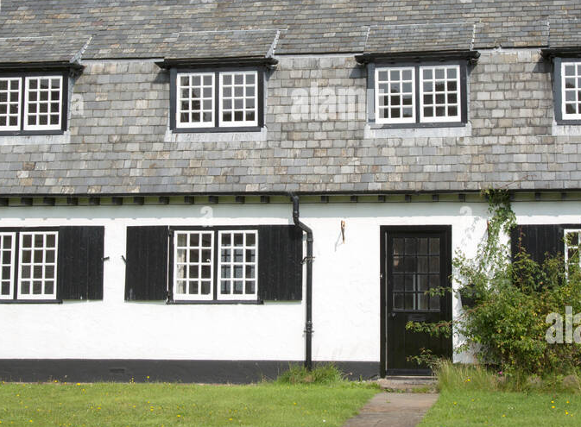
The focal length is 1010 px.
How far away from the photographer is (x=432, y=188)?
51.0 feet

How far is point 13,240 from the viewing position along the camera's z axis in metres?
17.0

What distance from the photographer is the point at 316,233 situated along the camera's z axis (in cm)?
1612

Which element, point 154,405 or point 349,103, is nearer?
point 154,405

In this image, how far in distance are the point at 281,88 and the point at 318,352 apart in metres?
4.36

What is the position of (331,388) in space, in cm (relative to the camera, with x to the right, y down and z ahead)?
(61, 256, 1504)

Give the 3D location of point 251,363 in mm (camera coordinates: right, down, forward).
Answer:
(-607, 2363, 16225)

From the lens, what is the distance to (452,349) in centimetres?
1572

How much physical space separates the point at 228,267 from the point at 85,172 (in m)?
2.82

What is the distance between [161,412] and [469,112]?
6865 millimetres

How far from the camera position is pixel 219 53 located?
16.9 m

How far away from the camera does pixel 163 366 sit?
16467mm

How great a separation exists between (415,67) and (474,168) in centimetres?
199

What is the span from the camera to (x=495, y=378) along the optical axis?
48.0 feet

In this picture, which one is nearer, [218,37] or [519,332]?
[519,332]

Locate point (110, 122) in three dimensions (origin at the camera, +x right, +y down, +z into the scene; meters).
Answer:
(-3.02, -1.54, 17.11)

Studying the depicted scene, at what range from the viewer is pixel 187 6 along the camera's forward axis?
18675 mm

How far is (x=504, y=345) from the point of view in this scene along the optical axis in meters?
14.6

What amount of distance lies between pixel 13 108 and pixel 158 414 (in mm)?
7190

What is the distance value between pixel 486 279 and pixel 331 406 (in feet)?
11.4

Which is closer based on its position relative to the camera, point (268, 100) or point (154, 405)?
point (154, 405)
